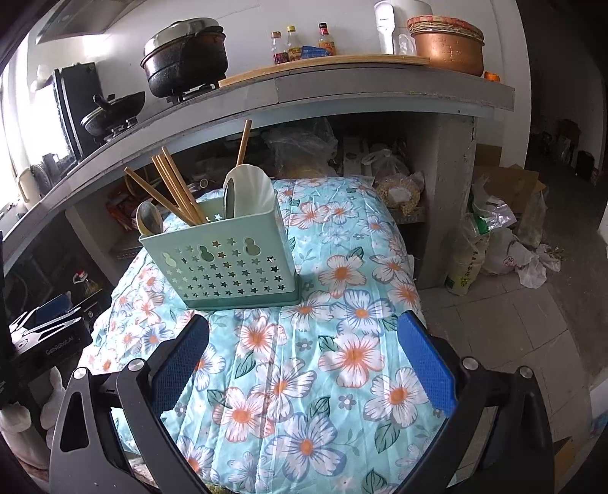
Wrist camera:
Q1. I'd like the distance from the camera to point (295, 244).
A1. 15.3 inches

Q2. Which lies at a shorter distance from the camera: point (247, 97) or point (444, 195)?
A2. Point (247, 97)

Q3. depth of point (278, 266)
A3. 10.8 inches

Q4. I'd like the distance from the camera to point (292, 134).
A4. 22.9 inches

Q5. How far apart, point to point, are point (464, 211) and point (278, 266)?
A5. 25.8 inches

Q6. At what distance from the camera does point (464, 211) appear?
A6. 23.8 inches

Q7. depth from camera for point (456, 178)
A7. 21.2 inches

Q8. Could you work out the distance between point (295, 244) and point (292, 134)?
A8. 14.4 inches

